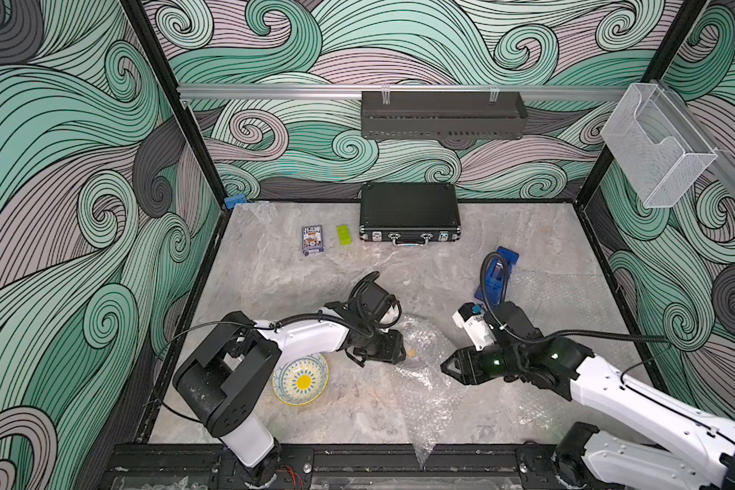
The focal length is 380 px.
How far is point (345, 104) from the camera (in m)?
1.02
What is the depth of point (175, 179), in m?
1.02
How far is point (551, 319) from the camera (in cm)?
96.9
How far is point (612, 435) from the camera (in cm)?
63.3
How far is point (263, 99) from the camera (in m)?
1.02
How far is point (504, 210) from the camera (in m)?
1.22
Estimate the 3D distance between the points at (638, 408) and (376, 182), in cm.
90.1
